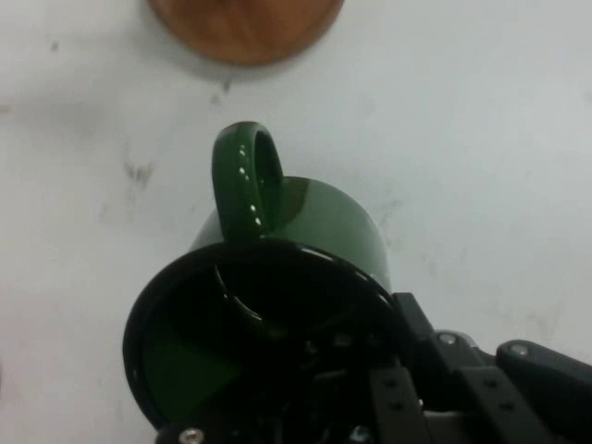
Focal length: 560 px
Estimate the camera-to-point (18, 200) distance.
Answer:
approx. 15.8 inches
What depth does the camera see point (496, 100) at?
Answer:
approx. 15.0 inches
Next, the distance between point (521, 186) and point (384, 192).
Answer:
approx. 3.5 inches
